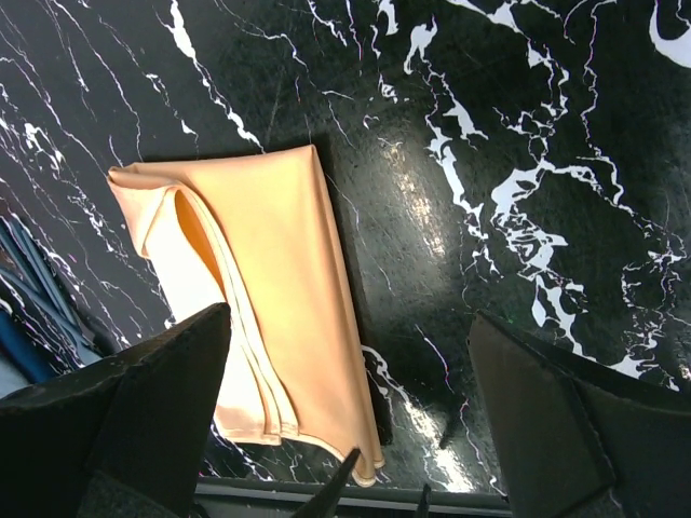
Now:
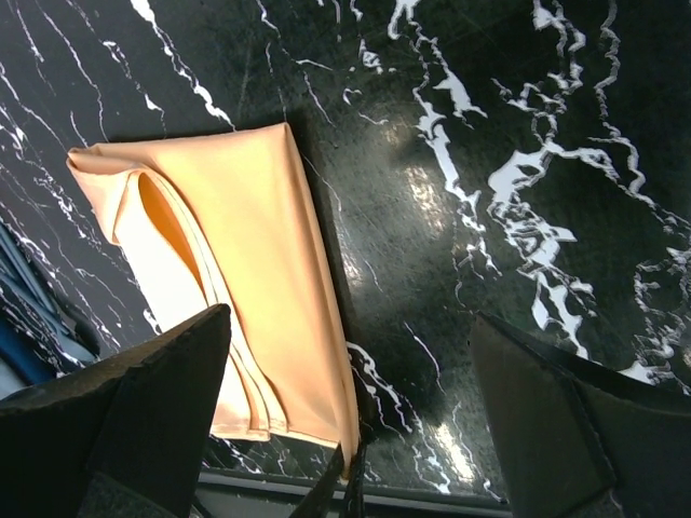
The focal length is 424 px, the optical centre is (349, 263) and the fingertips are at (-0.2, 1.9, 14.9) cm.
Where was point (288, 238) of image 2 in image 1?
[309, 248]
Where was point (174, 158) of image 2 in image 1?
[207, 175]
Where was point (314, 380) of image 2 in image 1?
[328, 383]
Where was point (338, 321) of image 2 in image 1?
[354, 325]
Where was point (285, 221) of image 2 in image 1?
[307, 233]
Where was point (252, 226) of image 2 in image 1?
[276, 237]
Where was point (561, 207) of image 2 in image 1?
[555, 217]
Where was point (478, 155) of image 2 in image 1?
[482, 172]
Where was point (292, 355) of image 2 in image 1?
[307, 359]
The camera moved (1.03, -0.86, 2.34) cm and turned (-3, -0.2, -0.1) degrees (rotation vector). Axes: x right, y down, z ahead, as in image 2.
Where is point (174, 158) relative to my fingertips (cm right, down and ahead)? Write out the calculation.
Match in image 1: (207, 175)
Lens distortion: small
With the camera's turn undone = (207, 175) rotated by (3, 0.2, 0.1) degrees = (207, 151)
Parallax in x = 207 - 174 = 33 px
Pixels from centre = 207 - 349 = -142 px
Depth = (focal length * move right - pixels from centre * move ahead) / parallax = (424 * 1.03 - (-142) * 2.34) / 33 = (436.72 - (-332.28)) / 33 = 769 / 33 = 23.3 cm
Right of the camera = (x - centre x) * depth / focal length = (174 - 349) * 23.3 / 424 = -9.6 cm
Down from the camera = (y - centre y) * depth / focal length = (158 - 263) * 23.3 / 424 = -5.8 cm
From the fingertips = (right, down, depth) - fingertips = (-9.6, -5.8, 23.3) - (-0.2, 1.9, 14.9) = (-9.4, -7.7, 8.4) cm
Is that point where the fingertips would close? no
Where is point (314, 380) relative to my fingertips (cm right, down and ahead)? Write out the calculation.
Match in image 1: (328, 383)
Lens distortion: small
With the camera's turn undone = (328, 383) rotated by (3, 0.2, 0.1) degrees = (330, 359)
Parallax in y = 359 - 380 = -21 px
Pixels from centre = 359 - 263 = 96 px
Depth = (focal length * move down - pixels from centre * move ahead) / parallax = (424 * (-0.86) - 96 * 2.34) / (-21) = (-364.64 - 224.64) / (-21) = -589.28 / (-21) = 28.1 cm
Right of the camera = (x - centre x) * depth / focal length = (314 - 349) * 28.1 / 424 = -2.3 cm
Down from the camera = (y - centre y) * depth / focal length = (380 - 263) * 28.1 / 424 = 7.8 cm
From the fingertips = (right, down, depth) - fingertips = (-2.3, 7.8, 28.1) - (-0.2, 1.9, 14.9) = (-2.1, 5.9, 13.2) cm
Is that point where the fingertips would close? no
